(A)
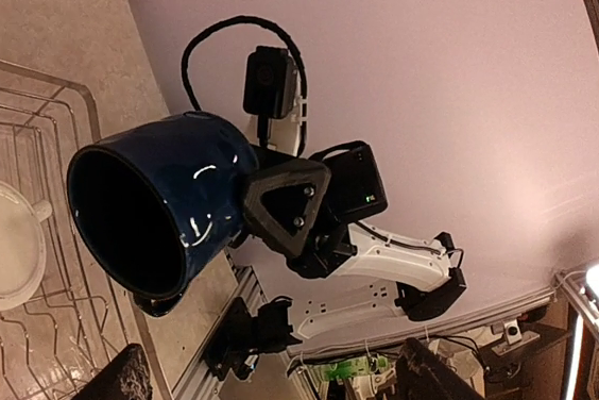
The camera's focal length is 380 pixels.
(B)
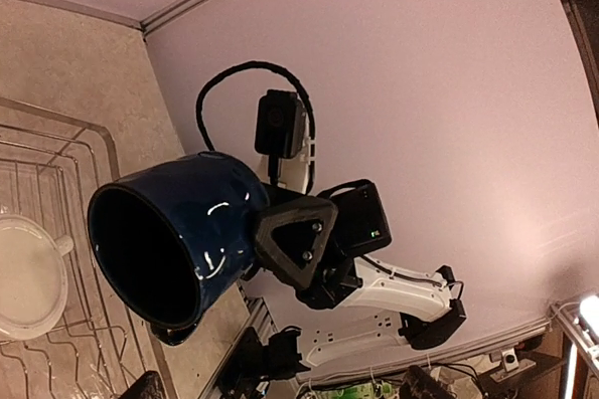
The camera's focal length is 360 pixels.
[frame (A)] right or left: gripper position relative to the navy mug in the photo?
Right.
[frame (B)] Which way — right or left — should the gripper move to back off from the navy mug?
Right.
